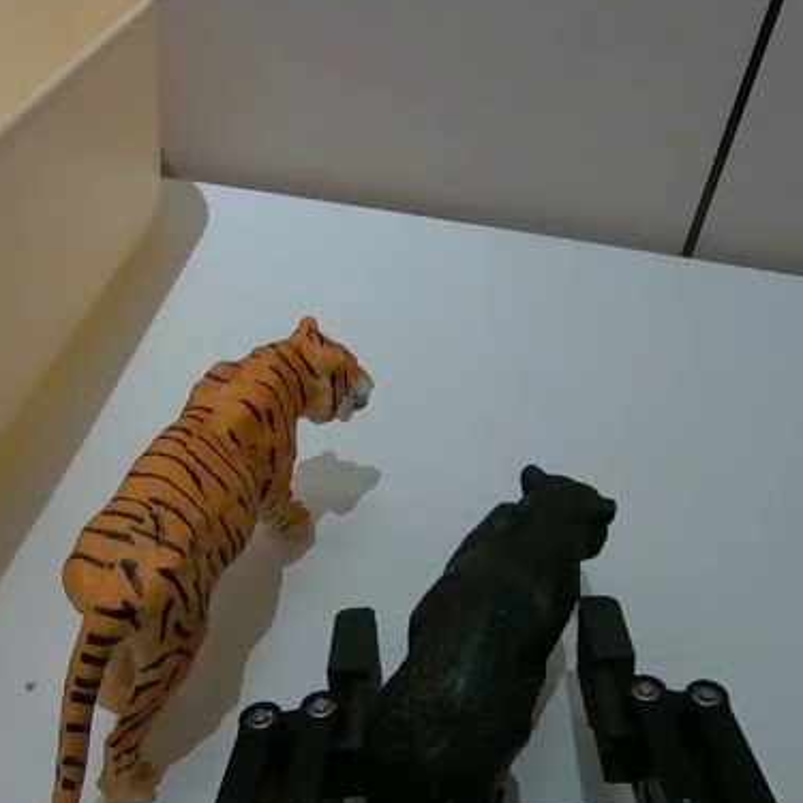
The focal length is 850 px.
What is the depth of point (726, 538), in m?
0.246
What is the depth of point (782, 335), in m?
0.322
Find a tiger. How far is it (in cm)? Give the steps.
Location: (148, 557)
Edge pixels: (63, 568), (198, 647)
Size in the image = sqrt((198 - 63)^2 + (647 - 568)^2) = 156 px
Real size: about 2.8 cm
Depth = focal length * real size / size in the image = 850 * 2.8 / 156 = 15.3 cm
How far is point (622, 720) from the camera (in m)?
0.149
